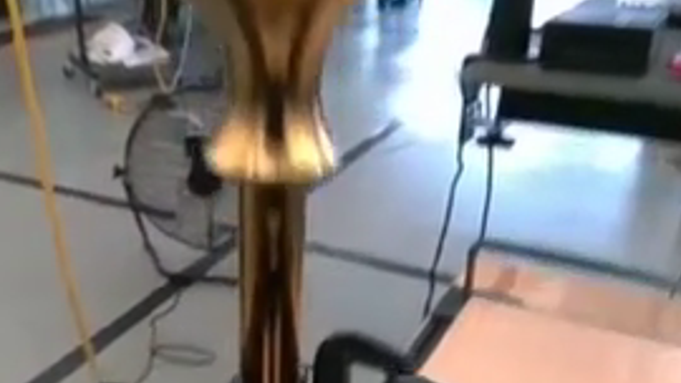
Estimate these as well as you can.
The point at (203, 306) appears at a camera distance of 242.8 centimeters.
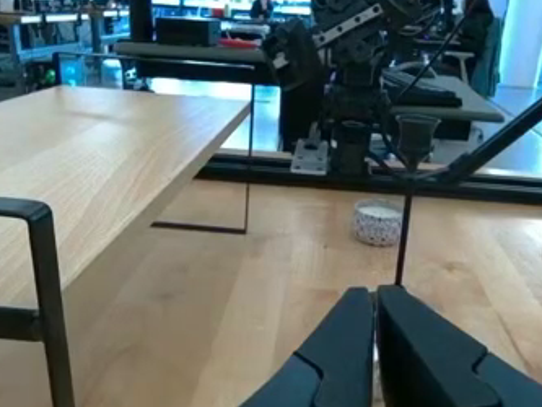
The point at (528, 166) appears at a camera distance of 81.7 centimeters.
